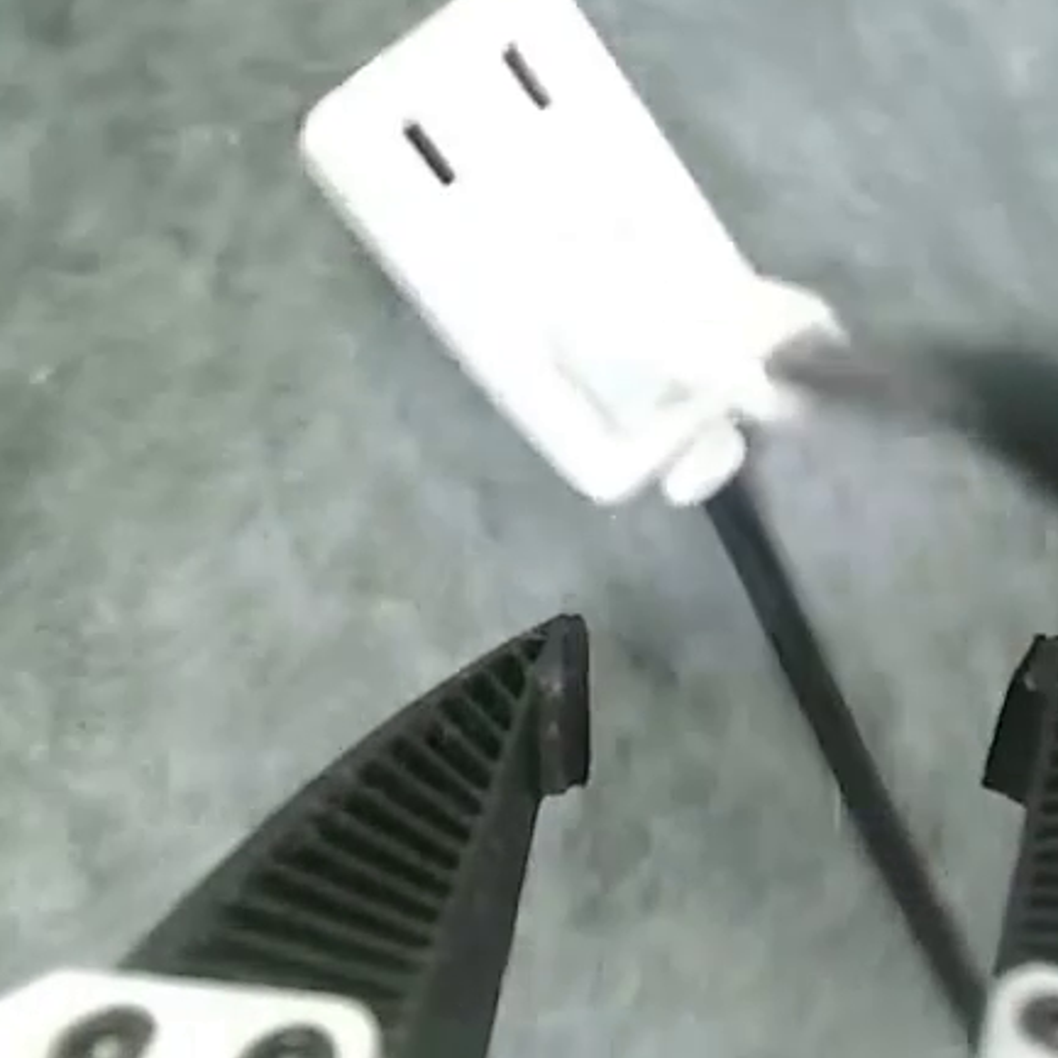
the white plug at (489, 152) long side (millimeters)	56
